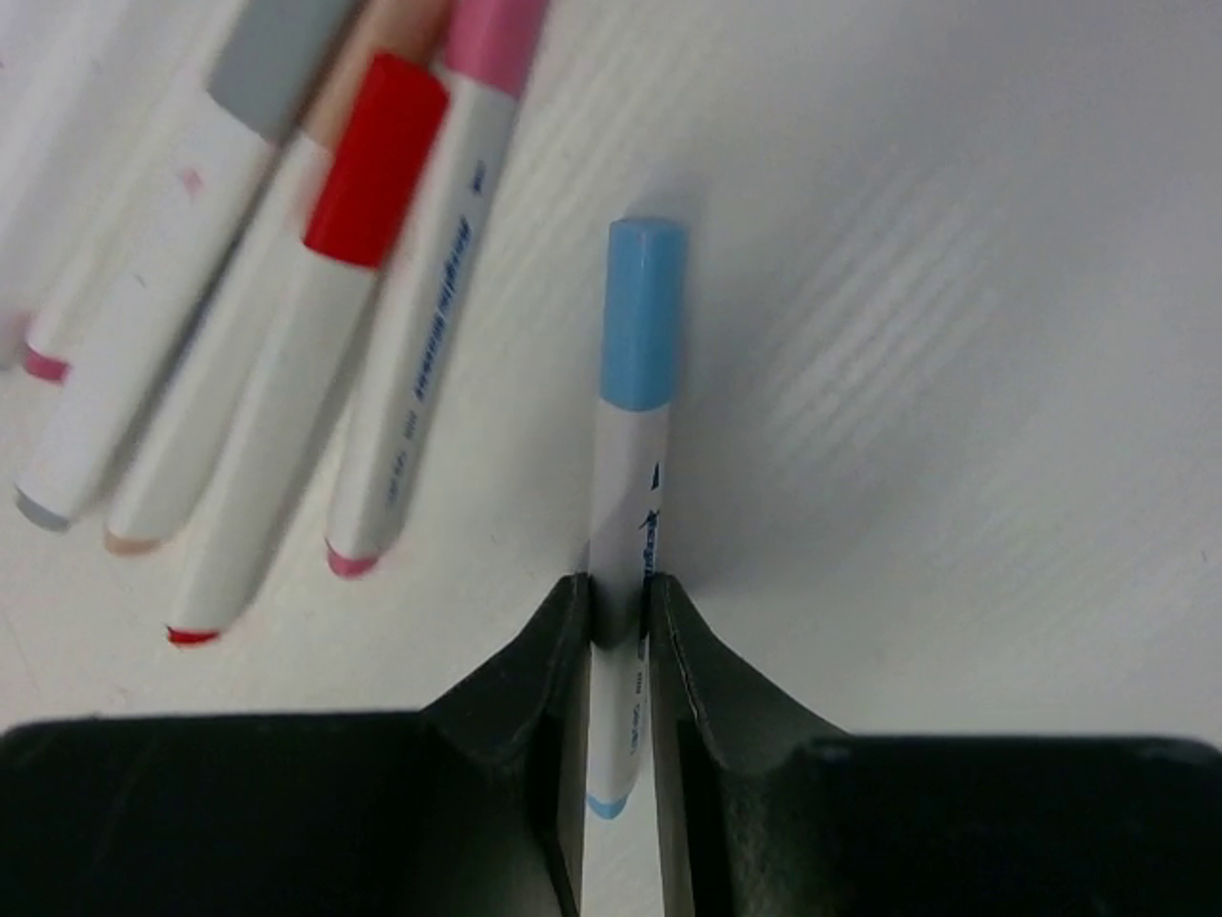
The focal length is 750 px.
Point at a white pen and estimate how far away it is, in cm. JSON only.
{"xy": [646, 253], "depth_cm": 11.8}
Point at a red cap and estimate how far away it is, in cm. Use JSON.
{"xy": [401, 104], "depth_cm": 11.4}
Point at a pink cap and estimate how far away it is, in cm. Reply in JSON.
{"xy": [493, 33], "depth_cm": 11.5}
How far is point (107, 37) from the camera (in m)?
0.125
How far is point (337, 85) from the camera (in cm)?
11.9
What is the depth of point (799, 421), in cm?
14.0
